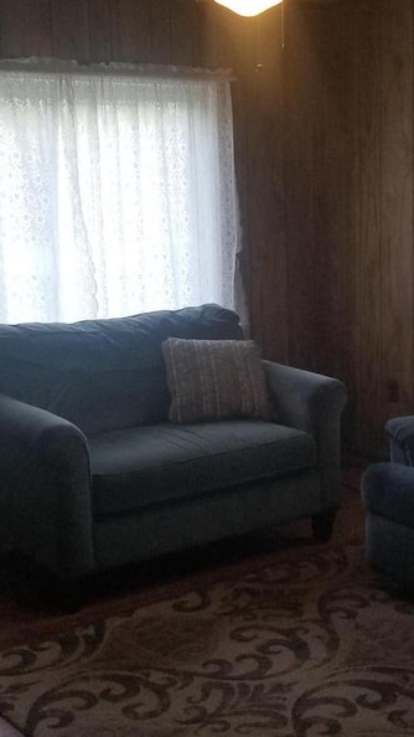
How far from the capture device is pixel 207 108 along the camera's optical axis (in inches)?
207

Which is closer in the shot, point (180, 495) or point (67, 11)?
point (180, 495)

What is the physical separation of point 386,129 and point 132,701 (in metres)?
3.19

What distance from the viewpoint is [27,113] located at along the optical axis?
15.6ft

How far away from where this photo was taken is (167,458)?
408 centimetres

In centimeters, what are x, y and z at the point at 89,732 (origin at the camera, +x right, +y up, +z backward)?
(-32, -101, -303)

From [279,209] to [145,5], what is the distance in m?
1.21

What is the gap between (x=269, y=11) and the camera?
5.40 m

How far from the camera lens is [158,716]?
3104 mm

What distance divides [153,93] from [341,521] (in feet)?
7.02

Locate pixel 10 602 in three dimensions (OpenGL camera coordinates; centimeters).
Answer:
(-72, -86, -404)

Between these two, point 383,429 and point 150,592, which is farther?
point 383,429

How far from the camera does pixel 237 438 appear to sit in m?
4.31

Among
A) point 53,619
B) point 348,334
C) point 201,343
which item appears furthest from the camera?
point 348,334

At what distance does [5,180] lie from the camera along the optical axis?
4713 mm

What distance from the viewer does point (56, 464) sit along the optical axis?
3.77 metres

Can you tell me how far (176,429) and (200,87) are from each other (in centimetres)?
178

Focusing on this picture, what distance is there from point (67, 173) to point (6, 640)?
212cm

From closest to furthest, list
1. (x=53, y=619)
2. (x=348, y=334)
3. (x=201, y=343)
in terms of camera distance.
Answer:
(x=53, y=619) < (x=201, y=343) < (x=348, y=334)

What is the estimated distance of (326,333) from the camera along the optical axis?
228 inches

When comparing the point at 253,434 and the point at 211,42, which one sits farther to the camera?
the point at 211,42

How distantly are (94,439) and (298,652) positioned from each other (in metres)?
1.30

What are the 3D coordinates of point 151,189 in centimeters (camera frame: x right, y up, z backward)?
(-25, 83, -511)
